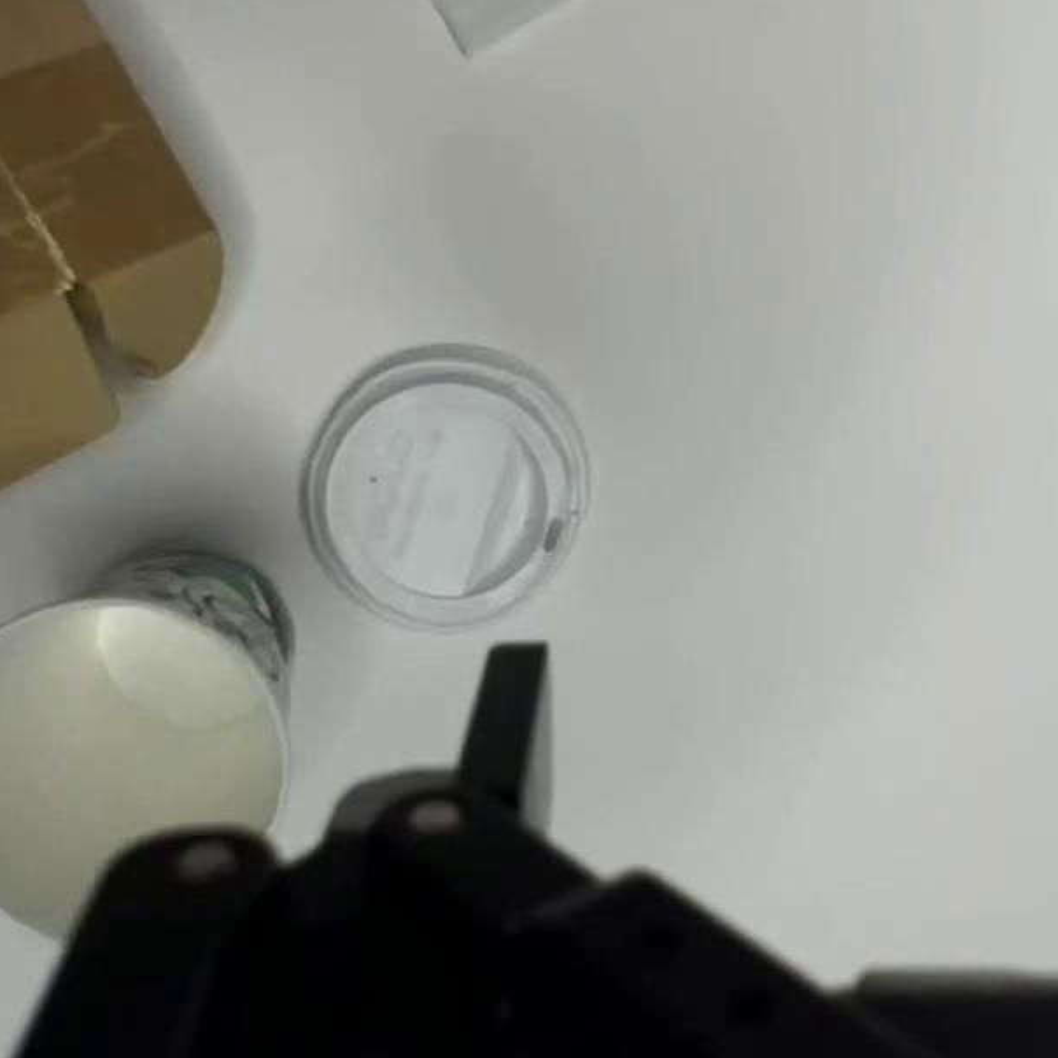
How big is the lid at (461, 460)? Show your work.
True span ≈ 9.3 cm
Endpoints: (373, 608), (520, 363)
Span in the image = √((520 - 373)² + (608 - 363)²) = 286 px
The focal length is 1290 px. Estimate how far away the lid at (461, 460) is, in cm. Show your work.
Distance from the camera = focal length · true span / span in the image = 1290 · 9.3 / 286 = 41.9 cm
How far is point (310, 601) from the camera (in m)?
0.416
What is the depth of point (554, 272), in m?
0.399
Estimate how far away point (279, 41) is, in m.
0.369
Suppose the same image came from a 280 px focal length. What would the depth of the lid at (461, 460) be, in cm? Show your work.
Distance from the camera = focal length · true span / span in the image = 280 · 9.3 / 286 = 9.1 cm
